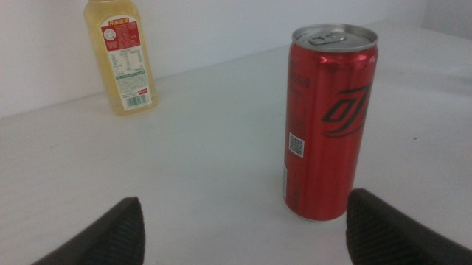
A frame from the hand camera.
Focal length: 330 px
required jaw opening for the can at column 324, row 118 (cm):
5
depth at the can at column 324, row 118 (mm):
217
